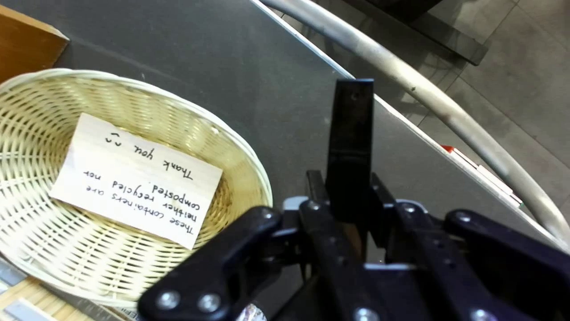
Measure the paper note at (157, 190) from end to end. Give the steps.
Physical size ≈ 12.4 cm
Edge pixels: (67, 154), (207, 210)
Apparent size = √((207 − 67)² + (210 − 154)²) = 151 px
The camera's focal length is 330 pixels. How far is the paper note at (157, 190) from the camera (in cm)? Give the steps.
Distance from the camera = focal length × physical size / apparent size = 330 × 12.4 / 151 = 27.1 cm
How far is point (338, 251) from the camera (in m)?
0.092
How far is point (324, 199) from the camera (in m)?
0.136
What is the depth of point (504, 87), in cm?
121.2
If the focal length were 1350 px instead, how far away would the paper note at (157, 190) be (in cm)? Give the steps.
Distance from the camera = focal length × physical size / apparent size = 1350 × 12.4 / 151 = 110.9 cm
